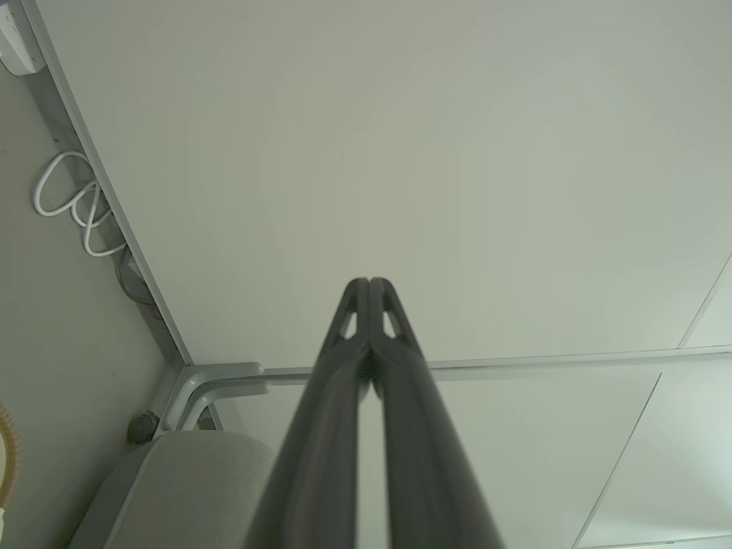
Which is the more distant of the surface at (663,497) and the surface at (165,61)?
Looks like the surface at (663,497).

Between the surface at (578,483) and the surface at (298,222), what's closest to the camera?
Looks like the surface at (298,222).

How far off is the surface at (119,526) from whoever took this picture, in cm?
I'd estimate 55.0 cm.

